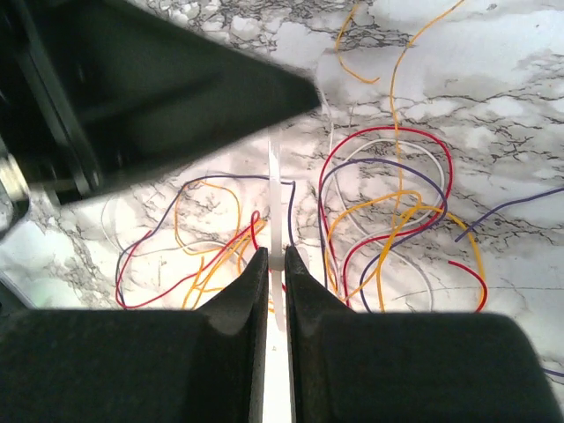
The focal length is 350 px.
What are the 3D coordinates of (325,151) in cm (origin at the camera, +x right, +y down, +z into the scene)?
(3.4, -5.0, 28.0)

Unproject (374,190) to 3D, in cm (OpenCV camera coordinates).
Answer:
(6.7, -1.7, 25.8)

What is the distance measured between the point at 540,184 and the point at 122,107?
0.784 ft

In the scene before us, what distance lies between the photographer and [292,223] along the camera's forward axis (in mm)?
281

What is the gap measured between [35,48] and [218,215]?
0.214m

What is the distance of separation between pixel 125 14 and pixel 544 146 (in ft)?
0.799

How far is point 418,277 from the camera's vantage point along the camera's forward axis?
0.236 metres

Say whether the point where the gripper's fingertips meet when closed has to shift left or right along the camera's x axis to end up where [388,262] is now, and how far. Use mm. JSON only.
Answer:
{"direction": "right", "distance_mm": 80}

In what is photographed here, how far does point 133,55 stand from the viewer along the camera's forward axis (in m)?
0.116

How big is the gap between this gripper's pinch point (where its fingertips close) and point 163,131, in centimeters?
6.5

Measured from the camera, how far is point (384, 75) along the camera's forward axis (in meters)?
0.270

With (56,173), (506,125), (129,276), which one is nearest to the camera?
(56,173)

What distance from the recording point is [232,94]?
4.73 inches

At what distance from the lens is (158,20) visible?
115 mm

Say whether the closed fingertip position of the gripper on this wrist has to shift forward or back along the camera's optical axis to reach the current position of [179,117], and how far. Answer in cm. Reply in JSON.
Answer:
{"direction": "back", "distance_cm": 2.9}

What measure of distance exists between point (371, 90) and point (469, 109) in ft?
0.239

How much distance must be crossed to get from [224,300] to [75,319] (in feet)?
0.186

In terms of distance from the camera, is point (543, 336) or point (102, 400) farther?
point (543, 336)

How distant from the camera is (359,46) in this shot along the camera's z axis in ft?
0.929

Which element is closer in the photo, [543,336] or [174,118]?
[174,118]

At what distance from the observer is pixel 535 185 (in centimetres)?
21.7

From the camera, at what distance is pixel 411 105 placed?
0.845 feet

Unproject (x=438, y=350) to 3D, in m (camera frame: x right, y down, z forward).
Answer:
(0.014, 0.012, 0.031)

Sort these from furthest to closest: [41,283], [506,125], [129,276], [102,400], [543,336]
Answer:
[41,283] > [129,276] > [506,125] > [543,336] > [102,400]

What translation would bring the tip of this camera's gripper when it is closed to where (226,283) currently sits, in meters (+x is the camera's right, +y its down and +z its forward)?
(-0.043, 0.042, 0.148)

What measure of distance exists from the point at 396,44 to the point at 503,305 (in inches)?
8.04
